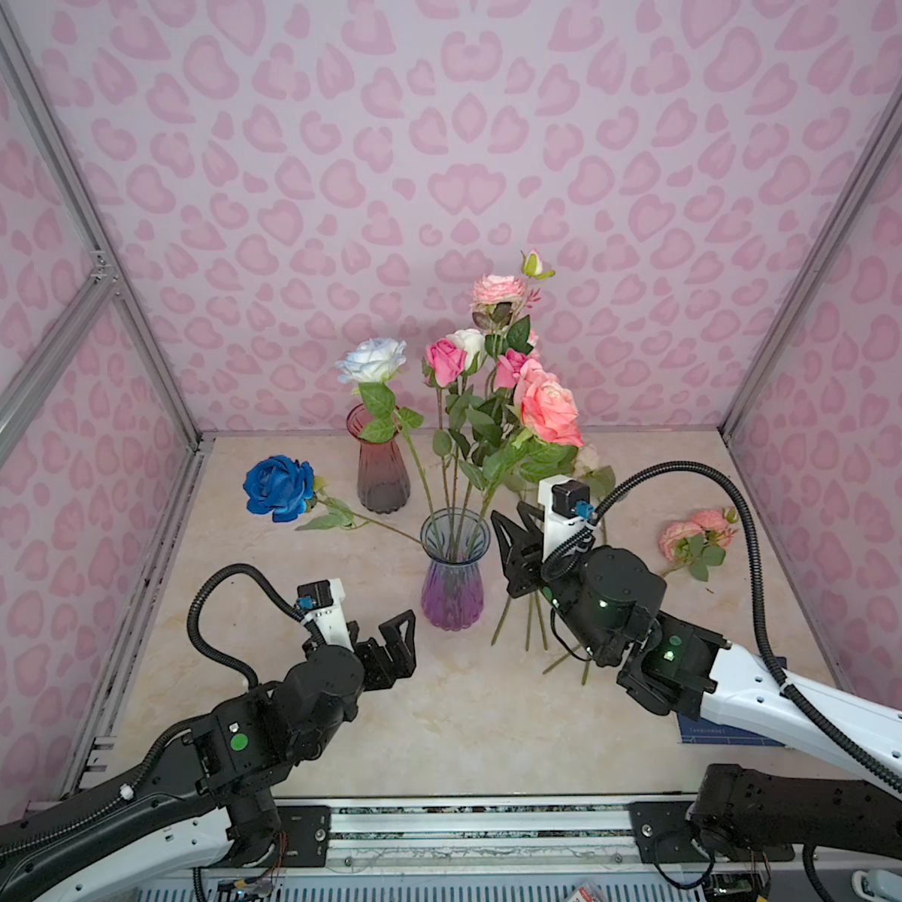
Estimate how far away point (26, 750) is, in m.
0.777
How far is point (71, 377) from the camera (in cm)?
89.4
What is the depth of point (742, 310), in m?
1.045
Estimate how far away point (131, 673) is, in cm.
91.9
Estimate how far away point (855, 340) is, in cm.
91.3
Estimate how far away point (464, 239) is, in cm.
94.9
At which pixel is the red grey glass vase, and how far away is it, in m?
(384, 481), 1.033 m
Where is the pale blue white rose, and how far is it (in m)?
(372, 362), 0.684 m
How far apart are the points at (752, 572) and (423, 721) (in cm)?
52.3
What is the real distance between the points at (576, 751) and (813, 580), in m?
0.555
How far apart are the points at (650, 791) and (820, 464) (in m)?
0.640
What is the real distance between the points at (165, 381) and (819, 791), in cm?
119.8
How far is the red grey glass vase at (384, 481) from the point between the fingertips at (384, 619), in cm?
34.1
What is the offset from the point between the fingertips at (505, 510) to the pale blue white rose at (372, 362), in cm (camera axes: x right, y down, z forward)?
-16.3, -18.0, -0.8
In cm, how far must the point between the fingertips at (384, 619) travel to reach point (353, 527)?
14.9
